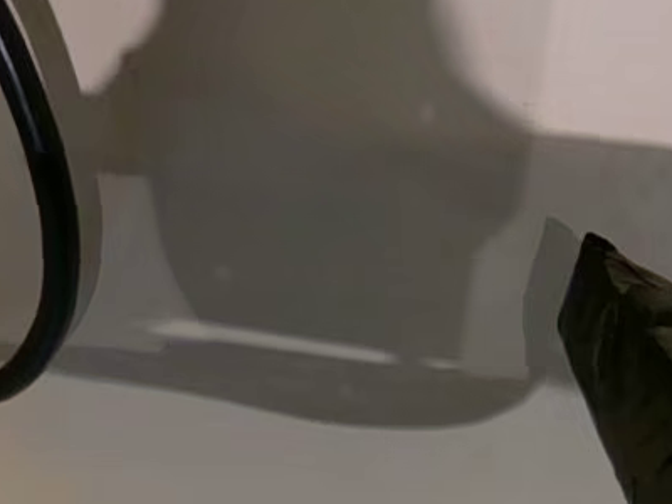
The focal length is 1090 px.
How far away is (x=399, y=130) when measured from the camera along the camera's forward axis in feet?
0.48

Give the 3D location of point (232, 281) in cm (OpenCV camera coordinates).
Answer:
(-1.5, 0.4, 15.7)

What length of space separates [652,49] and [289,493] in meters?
0.08

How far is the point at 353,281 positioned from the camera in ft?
0.52

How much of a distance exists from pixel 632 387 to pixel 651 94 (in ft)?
0.13

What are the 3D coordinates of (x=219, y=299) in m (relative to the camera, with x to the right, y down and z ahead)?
(-0.017, 0.007, 0.159)

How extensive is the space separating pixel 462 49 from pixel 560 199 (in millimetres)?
24

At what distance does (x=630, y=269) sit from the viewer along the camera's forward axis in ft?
0.43

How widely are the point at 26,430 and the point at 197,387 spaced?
0.101 ft

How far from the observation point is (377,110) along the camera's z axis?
145mm

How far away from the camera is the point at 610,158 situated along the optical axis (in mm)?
148

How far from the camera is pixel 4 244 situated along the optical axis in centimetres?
15.4

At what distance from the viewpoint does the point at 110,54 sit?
141 mm

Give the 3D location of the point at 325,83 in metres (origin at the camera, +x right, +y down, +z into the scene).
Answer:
(-0.002, -0.021, 0.143)

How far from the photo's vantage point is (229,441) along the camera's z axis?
0.17m

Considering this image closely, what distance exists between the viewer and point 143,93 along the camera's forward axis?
0.14m

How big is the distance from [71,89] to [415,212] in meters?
0.05

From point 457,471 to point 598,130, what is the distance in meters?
0.06
